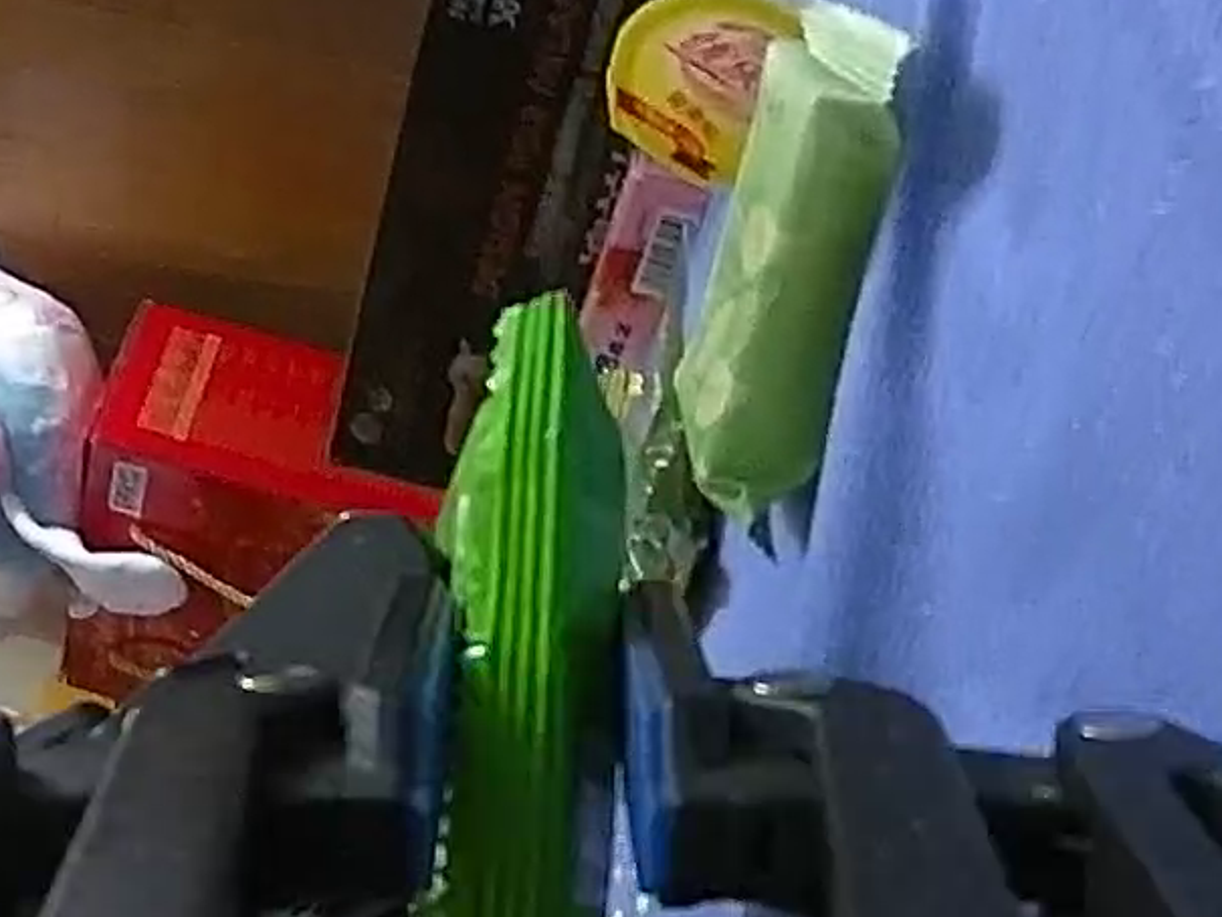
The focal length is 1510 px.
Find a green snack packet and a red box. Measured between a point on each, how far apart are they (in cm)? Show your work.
Green snack packet: at (808, 198), depth ≈ 23.1 cm
Red box: at (215, 427), depth ≈ 67.7 cm
Gap across the image ≈ 20.5 cm
Depth gap = 67.7 - 23.1 = 44.6 cm
Distance = √(gap across the image² + depth gap²) = √(20.5² + 44.6²) = 49.1 cm
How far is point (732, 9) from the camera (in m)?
0.288
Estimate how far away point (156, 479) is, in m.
0.666
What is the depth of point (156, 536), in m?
0.683
